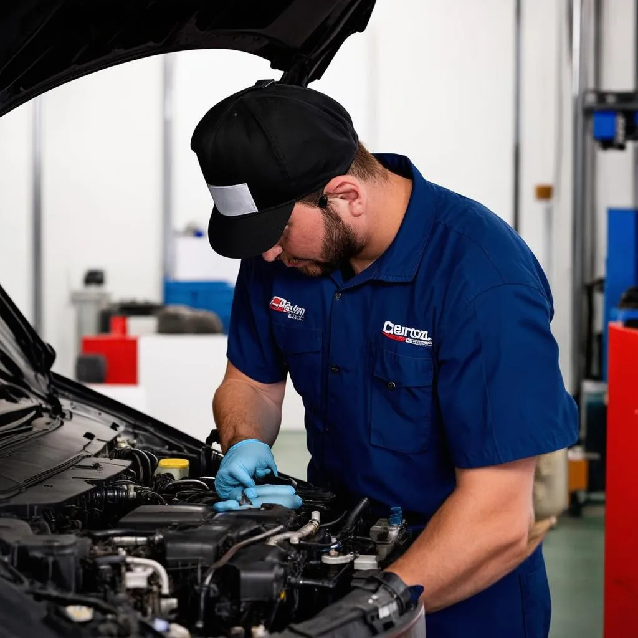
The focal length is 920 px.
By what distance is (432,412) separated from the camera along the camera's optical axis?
1810mm

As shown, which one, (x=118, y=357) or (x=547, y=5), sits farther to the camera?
(x=547, y=5)

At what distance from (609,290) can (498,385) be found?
4016 millimetres

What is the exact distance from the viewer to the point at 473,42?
7574mm

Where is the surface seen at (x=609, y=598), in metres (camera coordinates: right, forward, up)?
(0.92, 2.89, -0.88)

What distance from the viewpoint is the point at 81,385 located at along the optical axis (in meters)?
2.56

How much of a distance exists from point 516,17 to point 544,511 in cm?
618

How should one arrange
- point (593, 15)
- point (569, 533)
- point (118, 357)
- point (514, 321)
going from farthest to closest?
point (593, 15) → point (118, 357) → point (569, 533) → point (514, 321)

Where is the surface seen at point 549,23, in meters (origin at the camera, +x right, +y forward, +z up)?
(1.87, 7.46, 2.39)

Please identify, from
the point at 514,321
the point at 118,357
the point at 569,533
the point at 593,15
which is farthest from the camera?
the point at 593,15

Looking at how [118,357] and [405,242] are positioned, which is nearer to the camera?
[405,242]

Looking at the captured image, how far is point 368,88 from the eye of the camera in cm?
771

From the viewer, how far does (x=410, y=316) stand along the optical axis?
5.91 ft

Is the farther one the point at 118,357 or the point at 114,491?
the point at 118,357

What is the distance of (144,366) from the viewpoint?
5.39 meters

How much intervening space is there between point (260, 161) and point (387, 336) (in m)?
0.44

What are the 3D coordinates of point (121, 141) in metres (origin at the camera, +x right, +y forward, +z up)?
(-1.68, 7.82, 1.51)

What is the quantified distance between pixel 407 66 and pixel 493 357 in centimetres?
640

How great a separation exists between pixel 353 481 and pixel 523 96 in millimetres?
6245

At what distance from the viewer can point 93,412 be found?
8.18 feet

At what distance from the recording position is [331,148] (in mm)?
1673

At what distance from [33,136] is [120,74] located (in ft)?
3.19

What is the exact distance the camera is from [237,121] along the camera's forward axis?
165cm
